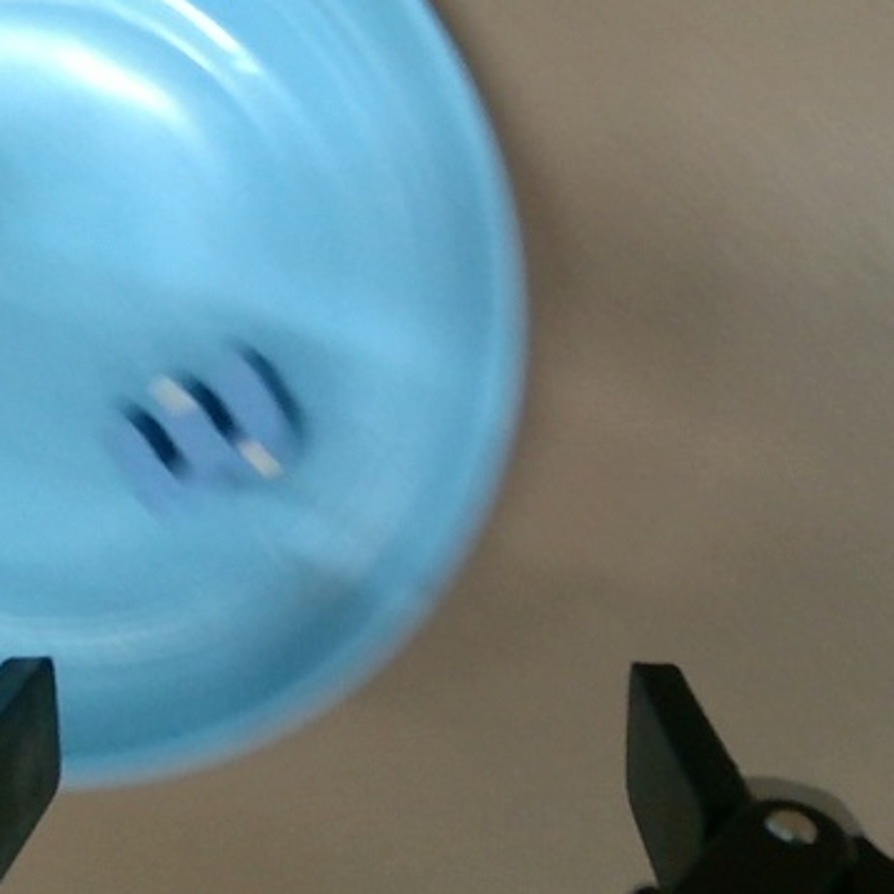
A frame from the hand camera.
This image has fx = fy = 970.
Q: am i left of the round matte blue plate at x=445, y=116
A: yes
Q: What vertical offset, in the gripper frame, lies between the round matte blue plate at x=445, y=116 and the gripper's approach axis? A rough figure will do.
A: up: 10 cm
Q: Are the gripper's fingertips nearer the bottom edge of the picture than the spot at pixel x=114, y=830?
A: no
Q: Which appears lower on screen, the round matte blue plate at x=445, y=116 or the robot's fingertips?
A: the robot's fingertips
